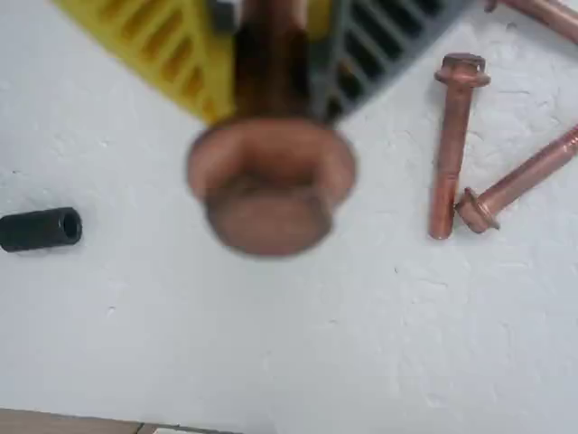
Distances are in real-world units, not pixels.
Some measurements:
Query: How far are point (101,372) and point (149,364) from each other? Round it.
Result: Approx. 3 cm
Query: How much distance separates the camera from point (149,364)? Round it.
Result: Approx. 29 cm
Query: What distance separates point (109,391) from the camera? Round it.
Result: Approx. 29 cm
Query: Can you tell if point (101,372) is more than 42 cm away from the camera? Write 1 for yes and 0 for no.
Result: 0
